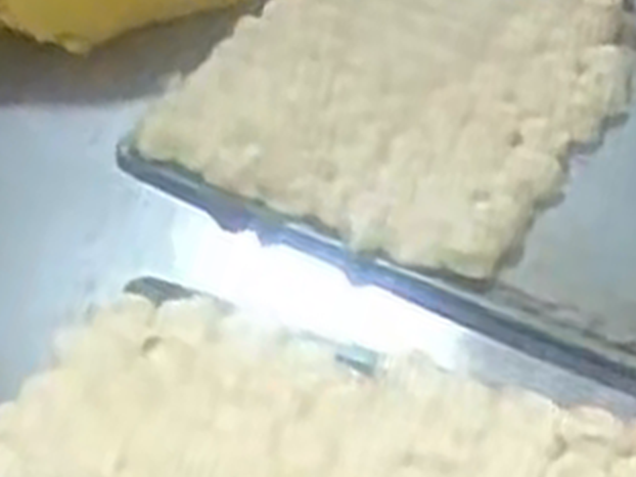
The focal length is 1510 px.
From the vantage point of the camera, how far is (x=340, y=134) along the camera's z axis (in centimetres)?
91.6

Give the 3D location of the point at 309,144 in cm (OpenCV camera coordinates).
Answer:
(-0.5, -5.6, 89.9)

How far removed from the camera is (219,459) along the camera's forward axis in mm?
721

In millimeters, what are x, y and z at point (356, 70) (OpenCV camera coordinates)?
(25, -108, 963)

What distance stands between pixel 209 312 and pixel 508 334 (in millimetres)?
161

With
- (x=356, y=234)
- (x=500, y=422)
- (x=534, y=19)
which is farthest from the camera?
(x=534, y=19)

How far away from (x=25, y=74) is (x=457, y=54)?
279mm

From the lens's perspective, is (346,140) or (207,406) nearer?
(207,406)

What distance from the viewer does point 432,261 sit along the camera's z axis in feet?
2.78

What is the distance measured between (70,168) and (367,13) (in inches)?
9.39

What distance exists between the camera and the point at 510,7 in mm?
1010

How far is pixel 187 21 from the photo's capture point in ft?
3.25

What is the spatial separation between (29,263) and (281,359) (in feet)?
0.55

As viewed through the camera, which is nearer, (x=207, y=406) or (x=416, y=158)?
(x=207, y=406)

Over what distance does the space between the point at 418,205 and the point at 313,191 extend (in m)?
0.06

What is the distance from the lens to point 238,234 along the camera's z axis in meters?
0.86

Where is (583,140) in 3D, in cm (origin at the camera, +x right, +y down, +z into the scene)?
(16.6, -6.1, 93.3)

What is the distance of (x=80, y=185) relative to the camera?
2.920 ft

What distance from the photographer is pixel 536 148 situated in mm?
916

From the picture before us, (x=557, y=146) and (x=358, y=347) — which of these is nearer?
(x=358, y=347)

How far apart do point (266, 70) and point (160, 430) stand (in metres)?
0.29

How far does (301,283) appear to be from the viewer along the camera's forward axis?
836 mm

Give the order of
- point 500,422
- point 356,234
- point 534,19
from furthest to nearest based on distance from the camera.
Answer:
point 534,19 > point 356,234 > point 500,422
